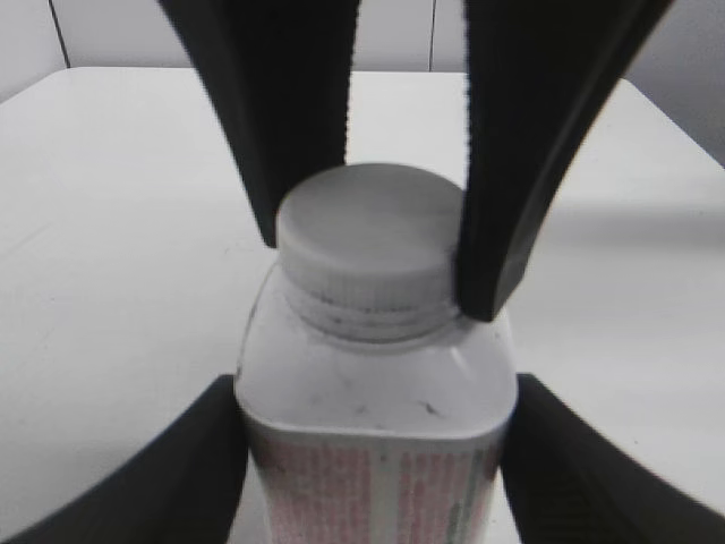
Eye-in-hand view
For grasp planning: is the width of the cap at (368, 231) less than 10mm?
Nope.
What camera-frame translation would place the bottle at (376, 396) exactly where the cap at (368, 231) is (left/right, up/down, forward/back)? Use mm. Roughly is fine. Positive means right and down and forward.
[-1, -28, -3]
